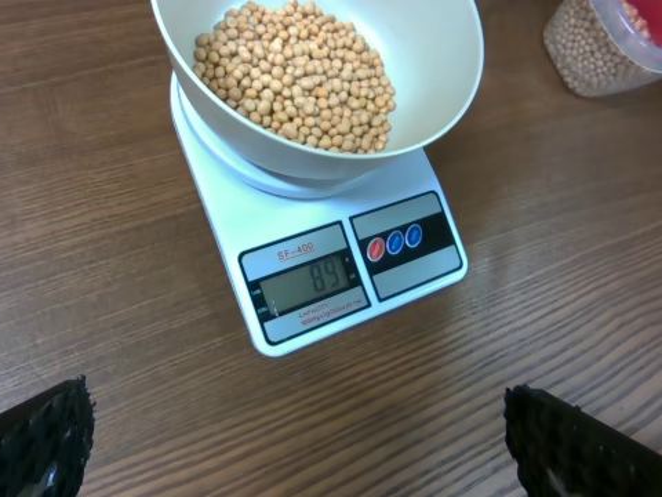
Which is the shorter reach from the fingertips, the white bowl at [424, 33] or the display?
My pick is the display.
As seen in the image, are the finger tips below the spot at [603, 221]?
Yes.
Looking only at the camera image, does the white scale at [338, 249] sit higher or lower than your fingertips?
The white scale at [338, 249] is higher in the camera image.
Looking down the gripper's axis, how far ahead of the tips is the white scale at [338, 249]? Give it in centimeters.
About 16.9 cm.
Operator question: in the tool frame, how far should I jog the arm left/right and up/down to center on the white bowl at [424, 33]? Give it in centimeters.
It's 6.8 cm right and 7.1 cm up in the gripper's frame.
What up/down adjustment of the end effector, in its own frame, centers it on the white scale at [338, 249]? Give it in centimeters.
Shift 4.5 cm down.
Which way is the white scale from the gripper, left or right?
Looks like right.
